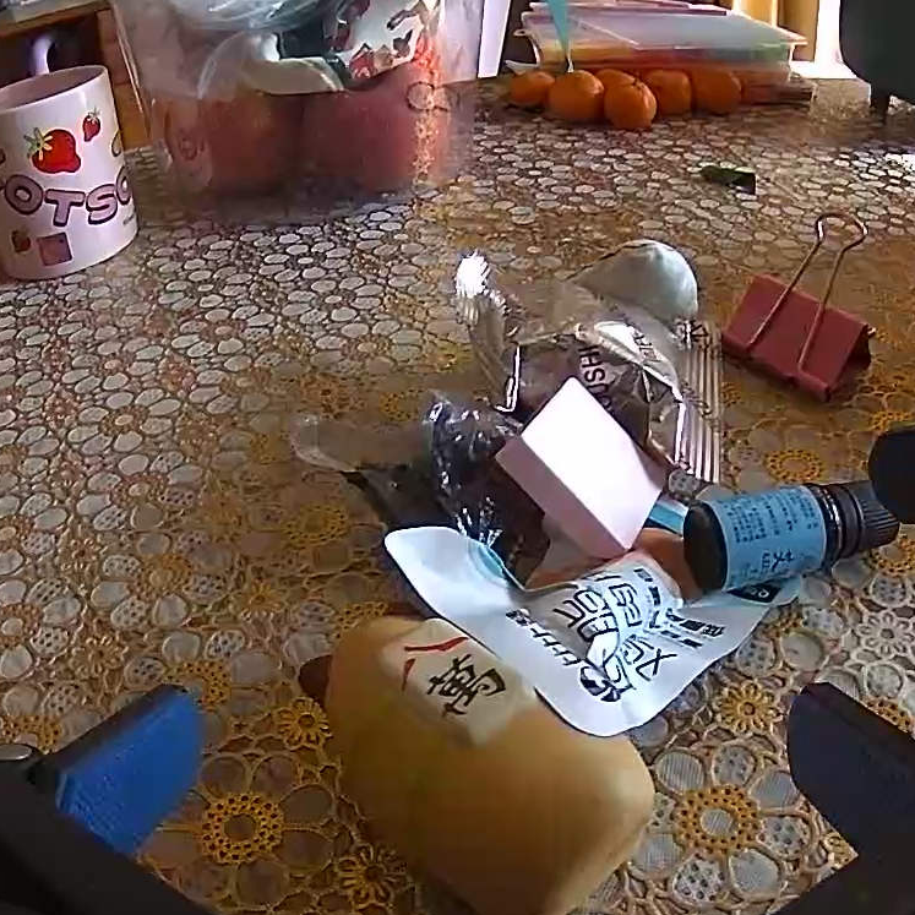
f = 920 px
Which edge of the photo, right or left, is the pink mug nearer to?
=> left
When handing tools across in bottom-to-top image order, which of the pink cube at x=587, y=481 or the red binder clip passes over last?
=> the red binder clip
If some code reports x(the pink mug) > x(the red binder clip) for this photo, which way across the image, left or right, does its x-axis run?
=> left
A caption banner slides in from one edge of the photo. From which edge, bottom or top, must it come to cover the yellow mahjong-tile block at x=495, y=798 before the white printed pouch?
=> bottom
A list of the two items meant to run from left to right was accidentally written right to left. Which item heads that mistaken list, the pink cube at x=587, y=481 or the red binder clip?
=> the red binder clip
